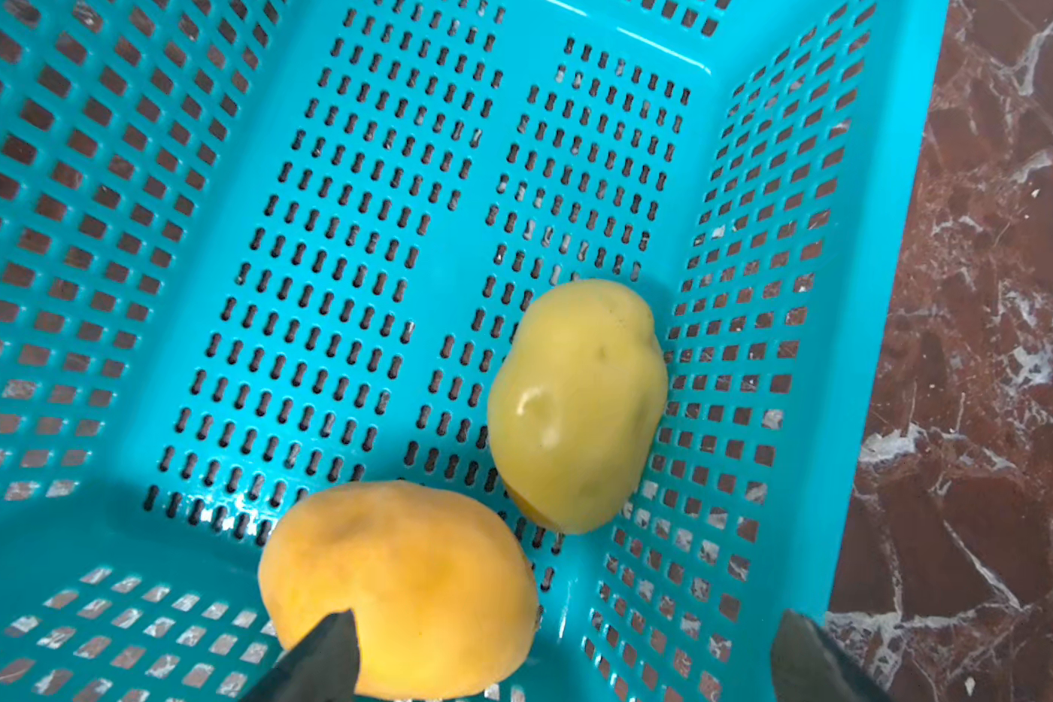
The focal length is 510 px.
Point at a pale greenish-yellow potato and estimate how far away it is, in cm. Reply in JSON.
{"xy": [576, 405], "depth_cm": 17.8}
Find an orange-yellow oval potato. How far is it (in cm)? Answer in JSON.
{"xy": [402, 587], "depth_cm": 14.8}
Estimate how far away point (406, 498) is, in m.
0.168
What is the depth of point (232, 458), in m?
0.208
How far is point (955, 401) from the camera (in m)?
0.267
